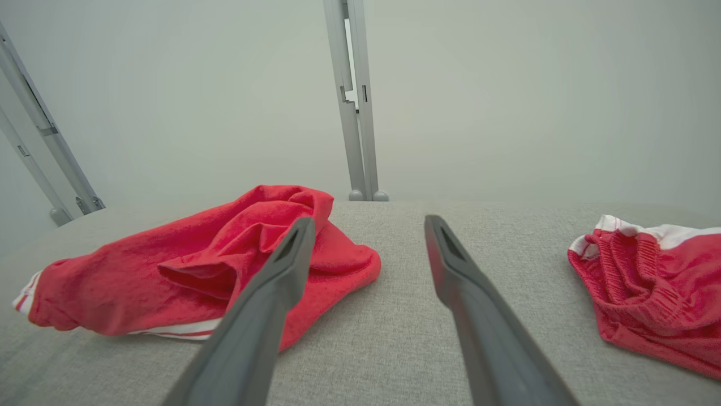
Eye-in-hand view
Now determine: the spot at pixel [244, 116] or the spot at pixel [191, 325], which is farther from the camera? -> spot at pixel [244, 116]
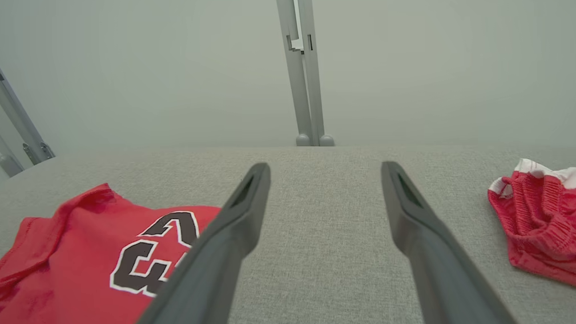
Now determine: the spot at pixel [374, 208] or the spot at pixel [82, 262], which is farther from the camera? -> spot at pixel [374, 208]
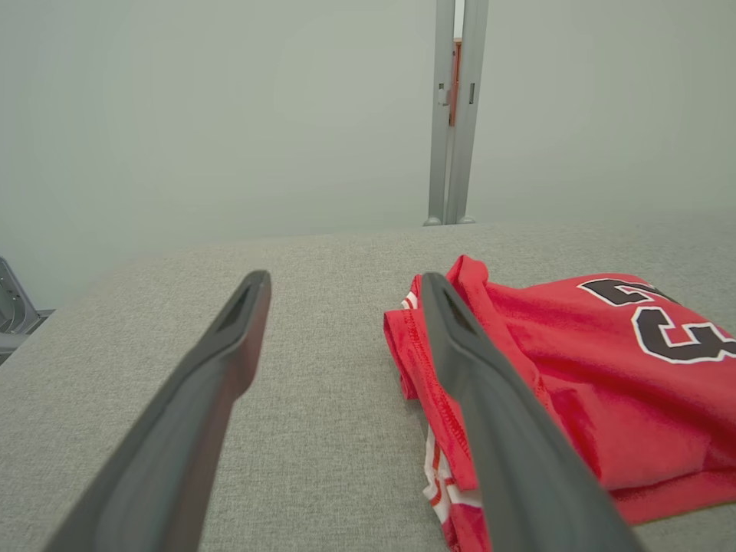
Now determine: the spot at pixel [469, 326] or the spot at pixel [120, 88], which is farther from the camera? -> spot at pixel [120, 88]
